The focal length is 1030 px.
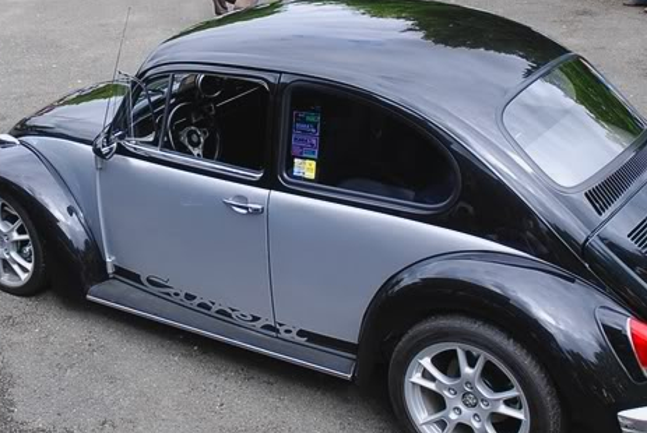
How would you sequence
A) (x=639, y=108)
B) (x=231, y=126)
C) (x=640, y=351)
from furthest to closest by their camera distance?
(x=639, y=108) → (x=231, y=126) → (x=640, y=351)

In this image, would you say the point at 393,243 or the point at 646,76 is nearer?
the point at 393,243

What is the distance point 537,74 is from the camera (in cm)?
502

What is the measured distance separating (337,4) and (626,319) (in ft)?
7.48

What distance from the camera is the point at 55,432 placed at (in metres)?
4.99

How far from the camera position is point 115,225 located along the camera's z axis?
18.4 feet

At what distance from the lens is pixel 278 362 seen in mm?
5607

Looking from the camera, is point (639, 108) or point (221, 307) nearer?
point (221, 307)

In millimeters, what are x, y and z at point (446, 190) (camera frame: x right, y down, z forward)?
(531, -119, 4637)

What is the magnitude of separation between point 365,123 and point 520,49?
0.96 m

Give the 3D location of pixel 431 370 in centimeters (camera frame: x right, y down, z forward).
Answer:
(46, 67, 471)

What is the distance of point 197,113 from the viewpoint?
17.8ft

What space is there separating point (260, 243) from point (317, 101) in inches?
29.7

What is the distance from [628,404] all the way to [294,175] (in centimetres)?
172

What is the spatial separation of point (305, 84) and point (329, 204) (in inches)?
23.0

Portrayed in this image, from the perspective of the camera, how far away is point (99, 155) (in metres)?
5.50

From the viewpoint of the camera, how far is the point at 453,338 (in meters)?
4.56

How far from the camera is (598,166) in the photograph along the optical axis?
4801mm

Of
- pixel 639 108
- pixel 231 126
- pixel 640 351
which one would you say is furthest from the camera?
pixel 639 108

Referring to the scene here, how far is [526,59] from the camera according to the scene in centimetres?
512

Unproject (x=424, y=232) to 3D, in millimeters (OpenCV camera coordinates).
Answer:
(434, 65, 4649)

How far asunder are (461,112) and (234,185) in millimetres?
1178

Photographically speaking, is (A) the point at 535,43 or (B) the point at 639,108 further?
(B) the point at 639,108
